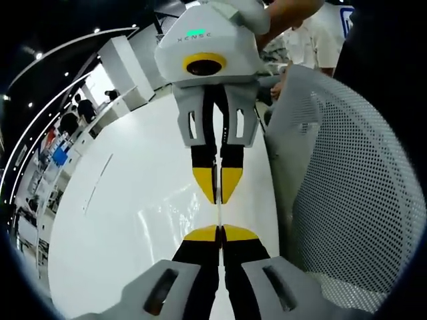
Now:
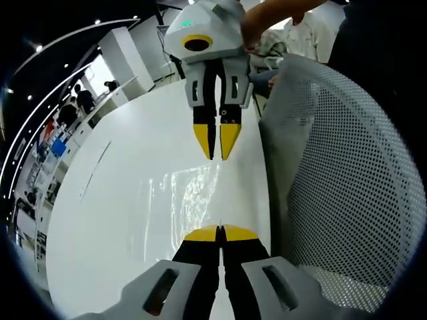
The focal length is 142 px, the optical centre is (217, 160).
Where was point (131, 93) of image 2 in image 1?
[132, 103]
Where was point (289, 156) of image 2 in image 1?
[294, 166]
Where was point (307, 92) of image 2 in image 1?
[308, 101]
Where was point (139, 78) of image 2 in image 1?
[139, 87]
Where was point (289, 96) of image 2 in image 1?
[292, 106]
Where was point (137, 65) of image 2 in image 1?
[136, 74]
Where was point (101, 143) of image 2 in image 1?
[104, 154]
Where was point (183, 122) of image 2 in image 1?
hidden
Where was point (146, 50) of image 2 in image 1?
[145, 59]
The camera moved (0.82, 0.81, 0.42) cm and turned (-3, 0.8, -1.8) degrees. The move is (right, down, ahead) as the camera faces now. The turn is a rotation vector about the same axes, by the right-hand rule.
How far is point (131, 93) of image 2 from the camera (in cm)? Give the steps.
In image 1: (132, 103)
Lens distortion: too large to triangulate
Depth ≈ 344.0 cm
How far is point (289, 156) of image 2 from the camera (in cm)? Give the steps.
In image 1: (294, 166)
Lens distortion: too large to triangulate
Depth ≈ 19.2 cm
